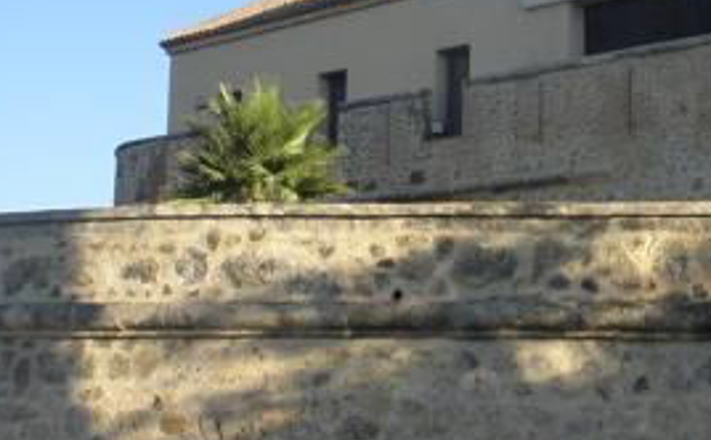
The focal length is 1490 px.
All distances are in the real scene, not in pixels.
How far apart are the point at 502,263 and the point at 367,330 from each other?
37.4 inches

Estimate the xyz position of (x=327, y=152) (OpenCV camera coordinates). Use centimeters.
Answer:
(-34, -84, 1868)

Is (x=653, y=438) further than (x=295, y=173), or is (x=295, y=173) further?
(x=295, y=173)

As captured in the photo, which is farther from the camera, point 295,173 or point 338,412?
point 295,173

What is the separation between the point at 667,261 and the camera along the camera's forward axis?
9030 mm

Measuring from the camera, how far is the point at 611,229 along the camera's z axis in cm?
917

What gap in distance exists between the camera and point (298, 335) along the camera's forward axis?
9573mm

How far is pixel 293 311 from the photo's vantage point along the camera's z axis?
950 cm

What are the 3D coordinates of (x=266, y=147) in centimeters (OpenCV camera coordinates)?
(-102, -85, 1750)

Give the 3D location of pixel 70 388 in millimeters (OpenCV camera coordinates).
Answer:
(-1845, 1100, 10013)

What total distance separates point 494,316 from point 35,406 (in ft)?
10.3

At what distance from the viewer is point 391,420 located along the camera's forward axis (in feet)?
30.5

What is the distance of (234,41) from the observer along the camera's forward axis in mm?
25843

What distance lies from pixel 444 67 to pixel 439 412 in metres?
13.5

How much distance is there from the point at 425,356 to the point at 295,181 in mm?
8578

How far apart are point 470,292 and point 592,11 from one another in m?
11.9

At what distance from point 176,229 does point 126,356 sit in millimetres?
886

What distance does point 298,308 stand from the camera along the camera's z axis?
949 cm

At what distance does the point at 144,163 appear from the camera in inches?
1023

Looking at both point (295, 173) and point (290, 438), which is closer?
point (290, 438)

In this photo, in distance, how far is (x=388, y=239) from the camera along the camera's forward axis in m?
9.53
